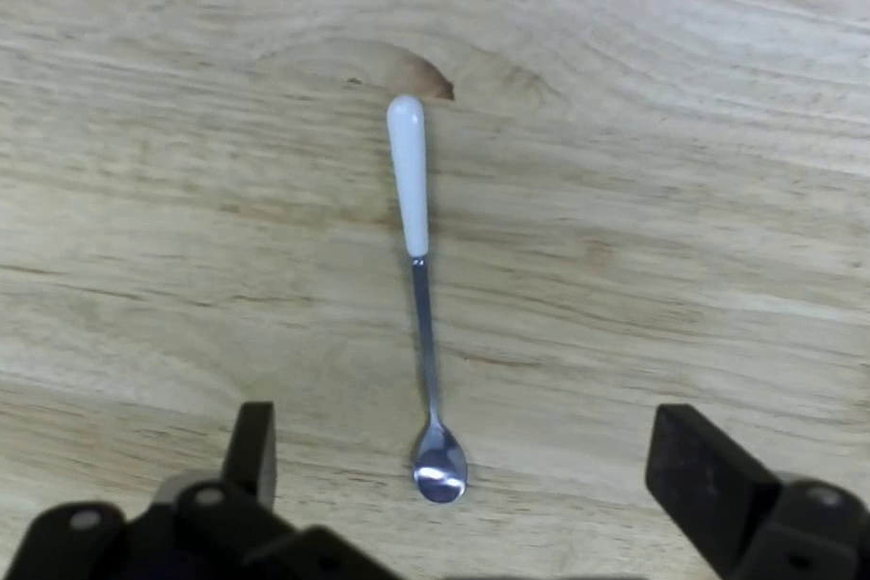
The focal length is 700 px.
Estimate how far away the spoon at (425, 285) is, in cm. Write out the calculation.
True size: about 17.3 cm
Opposite edges: (412, 97), (442, 502)
Apparent size = sqrt((442 - 412)^2 + (502 - 97)^2) = 406 px
Depth = focal length * true size / apparent size = 700 * 17.3 / 406 = 29.8 cm
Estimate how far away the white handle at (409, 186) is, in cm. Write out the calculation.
True size: about 6.1 cm
Opposite edges: (403, 95), (415, 257)
Apparent size = sqrt((415 - 403)^2 + (257 - 95)^2) = 162 px
Depth = focal length * true size / apparent size = 700 * 6.1 / 162 = 26.4 cm
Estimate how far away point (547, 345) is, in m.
0.296
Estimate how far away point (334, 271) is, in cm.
28.8
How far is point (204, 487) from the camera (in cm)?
11.6
